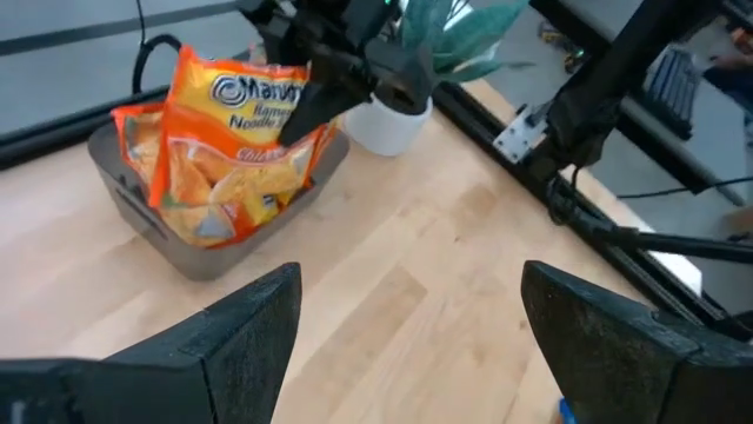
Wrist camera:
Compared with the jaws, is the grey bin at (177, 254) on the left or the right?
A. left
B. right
A
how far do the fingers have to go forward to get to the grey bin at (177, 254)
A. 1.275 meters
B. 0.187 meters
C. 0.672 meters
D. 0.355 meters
B
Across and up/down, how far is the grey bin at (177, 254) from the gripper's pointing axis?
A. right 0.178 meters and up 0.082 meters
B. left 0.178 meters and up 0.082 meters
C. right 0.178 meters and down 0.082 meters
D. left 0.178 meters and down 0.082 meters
D
